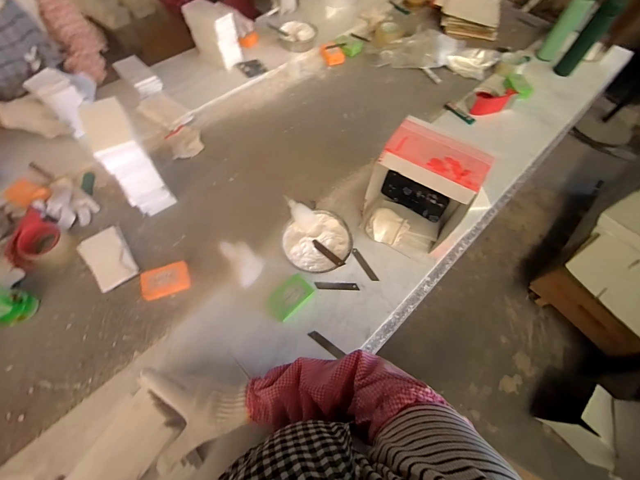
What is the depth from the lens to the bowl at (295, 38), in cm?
109.2
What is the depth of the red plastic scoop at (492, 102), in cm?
94.4
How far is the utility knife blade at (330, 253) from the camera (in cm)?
65.2
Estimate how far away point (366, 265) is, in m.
0.691
